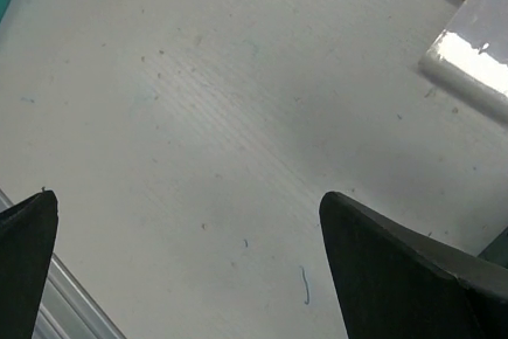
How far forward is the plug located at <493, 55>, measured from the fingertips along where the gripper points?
about 0.084 m
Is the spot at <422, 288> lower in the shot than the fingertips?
yes
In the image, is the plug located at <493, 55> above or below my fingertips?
above
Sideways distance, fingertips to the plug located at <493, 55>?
right: 0.139 m
